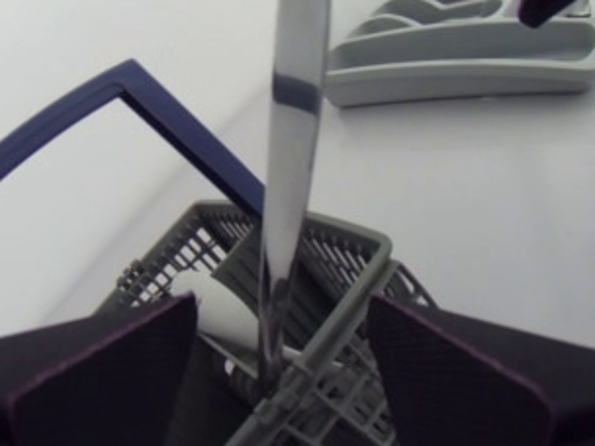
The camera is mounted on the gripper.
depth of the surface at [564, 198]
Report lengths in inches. 9.8 inches or so.
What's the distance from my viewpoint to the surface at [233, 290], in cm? The surface at [233, 290] sits about 20.0 centimeters away.
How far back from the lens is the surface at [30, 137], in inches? 5.3 inches.
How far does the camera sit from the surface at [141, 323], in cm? About 7.4 centimeters.
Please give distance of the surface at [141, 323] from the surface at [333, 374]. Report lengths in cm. Best guess: 8.6 centimeters.
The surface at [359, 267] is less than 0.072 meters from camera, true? Nope.
